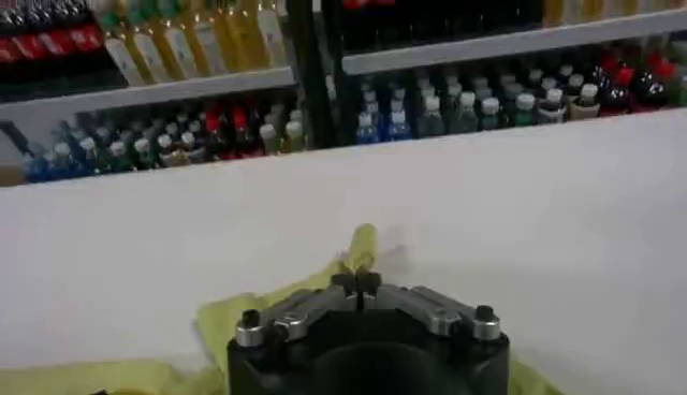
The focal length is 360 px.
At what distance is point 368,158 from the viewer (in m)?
0.341

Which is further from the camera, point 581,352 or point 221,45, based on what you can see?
point 221,45

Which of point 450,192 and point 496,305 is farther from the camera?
point 450,192

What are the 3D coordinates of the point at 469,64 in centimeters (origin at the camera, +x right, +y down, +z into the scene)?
(33.3, -38.0, 96.6)

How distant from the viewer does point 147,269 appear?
26.8 centimetres

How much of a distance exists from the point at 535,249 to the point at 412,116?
73.2 cm

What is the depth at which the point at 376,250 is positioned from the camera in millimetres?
247

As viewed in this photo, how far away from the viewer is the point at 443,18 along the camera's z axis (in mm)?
749

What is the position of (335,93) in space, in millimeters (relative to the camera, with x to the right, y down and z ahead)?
(-27, -243, 782)

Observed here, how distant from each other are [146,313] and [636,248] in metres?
0.320

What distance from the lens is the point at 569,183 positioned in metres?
0.276

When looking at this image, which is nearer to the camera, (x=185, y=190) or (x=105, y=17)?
(x=185, y=190)

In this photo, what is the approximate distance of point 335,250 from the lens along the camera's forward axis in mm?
257

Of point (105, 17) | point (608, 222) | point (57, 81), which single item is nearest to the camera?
point (608, 222)

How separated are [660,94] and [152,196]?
3.298 feet

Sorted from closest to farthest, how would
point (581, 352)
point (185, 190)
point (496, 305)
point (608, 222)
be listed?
point (581, 352), point (496, 305), point (608, 222), point (185, 190)

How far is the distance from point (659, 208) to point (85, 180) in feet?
1.734

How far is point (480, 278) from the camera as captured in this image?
0.723 feet

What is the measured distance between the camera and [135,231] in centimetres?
30.6

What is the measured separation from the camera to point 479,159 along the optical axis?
0.315 m

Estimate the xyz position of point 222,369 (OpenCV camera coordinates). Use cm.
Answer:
(-7.0, 9.2, 19.7)

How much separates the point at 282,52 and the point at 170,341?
71.5 cm

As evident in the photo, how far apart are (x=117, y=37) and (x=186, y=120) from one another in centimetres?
27.3
